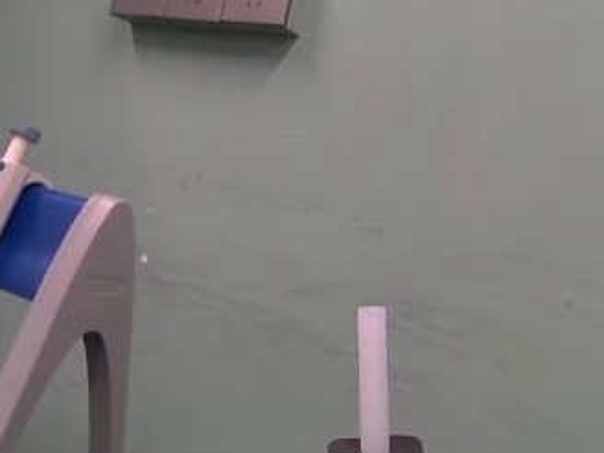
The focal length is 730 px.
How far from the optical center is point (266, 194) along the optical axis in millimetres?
824

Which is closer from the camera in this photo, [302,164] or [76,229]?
[76,229]

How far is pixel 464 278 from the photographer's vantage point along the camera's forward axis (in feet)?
2.32

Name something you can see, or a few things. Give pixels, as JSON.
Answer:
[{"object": "rod", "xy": [372, 389]}]

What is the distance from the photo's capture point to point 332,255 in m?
0.78

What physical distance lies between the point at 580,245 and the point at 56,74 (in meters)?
0.72

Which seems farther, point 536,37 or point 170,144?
point 170,144

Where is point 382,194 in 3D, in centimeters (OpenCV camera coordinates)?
(8.4, -3.4, 75.7)

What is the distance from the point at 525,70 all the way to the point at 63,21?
0.64 meters

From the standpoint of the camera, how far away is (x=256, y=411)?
80.1cm

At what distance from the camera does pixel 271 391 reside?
0.80 meters

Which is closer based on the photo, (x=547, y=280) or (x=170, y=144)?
(x=547, y=280)

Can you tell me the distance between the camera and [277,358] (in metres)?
0.80

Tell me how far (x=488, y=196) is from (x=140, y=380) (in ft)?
1.52

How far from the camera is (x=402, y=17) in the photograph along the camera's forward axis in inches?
30.09

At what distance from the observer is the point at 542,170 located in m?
0.68

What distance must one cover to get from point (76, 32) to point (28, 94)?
0.12 m

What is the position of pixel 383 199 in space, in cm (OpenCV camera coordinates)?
(8.6, -2.8, 75.6)
